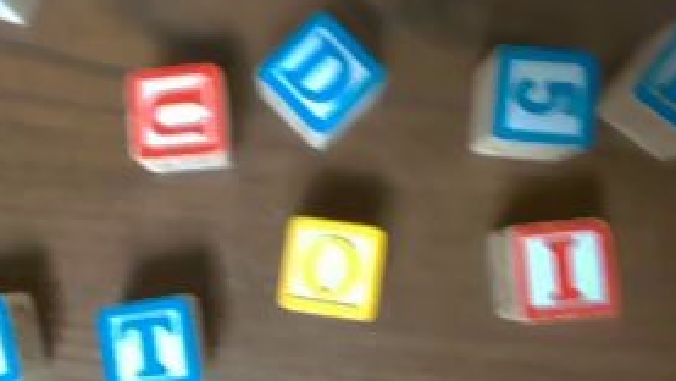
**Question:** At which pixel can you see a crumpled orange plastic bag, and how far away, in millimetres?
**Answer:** I can't tell, because I don't see any crumpled orange plastic bag.

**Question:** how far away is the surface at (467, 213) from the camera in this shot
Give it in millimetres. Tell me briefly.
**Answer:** 290 millimeters from the camera.

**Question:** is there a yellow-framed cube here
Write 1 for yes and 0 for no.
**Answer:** 1

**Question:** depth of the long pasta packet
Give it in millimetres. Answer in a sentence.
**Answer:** I'd need a view that shows the long pasta packet, and this one doesn't.

